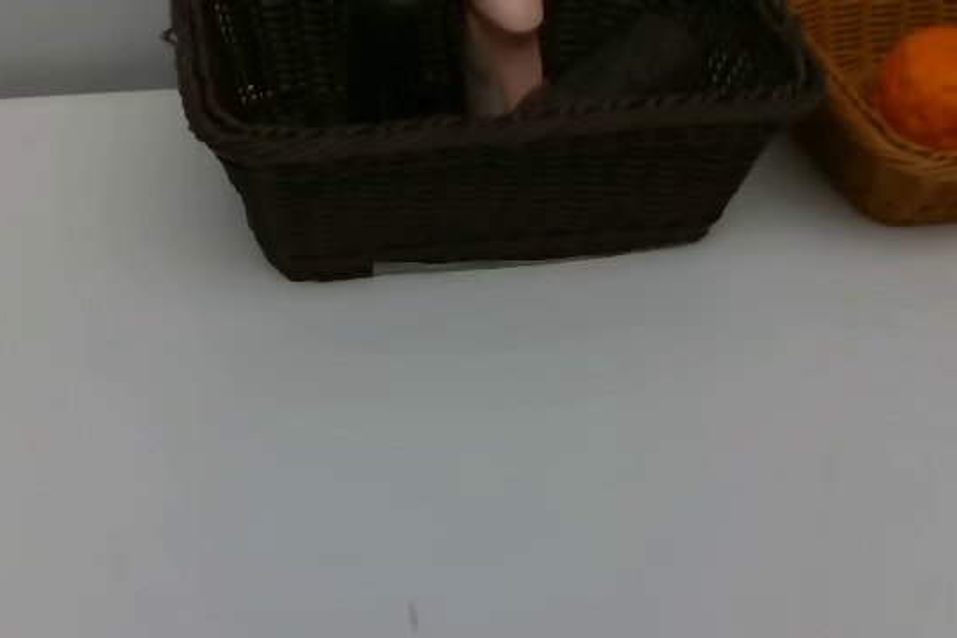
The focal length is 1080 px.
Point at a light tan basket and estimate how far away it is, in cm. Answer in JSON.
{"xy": [899, 181], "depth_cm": 55.1}
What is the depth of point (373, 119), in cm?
62.0
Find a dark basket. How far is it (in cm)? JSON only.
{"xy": [640, 172], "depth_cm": 51.4}
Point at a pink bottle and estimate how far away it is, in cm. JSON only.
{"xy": [502, 52], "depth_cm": 55.2}
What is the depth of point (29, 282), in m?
0.54
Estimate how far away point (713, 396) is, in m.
0.51
